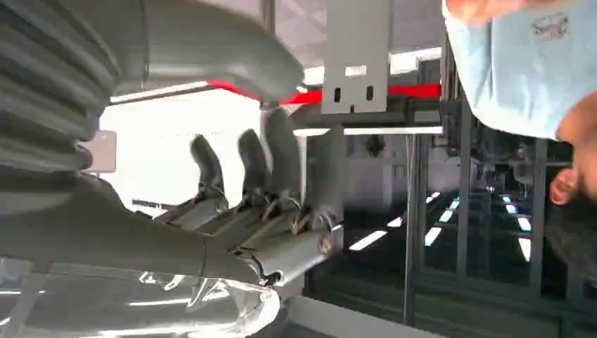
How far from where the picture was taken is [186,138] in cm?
367.4

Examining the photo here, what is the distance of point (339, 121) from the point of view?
37.04 inches

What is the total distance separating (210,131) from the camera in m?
3.486
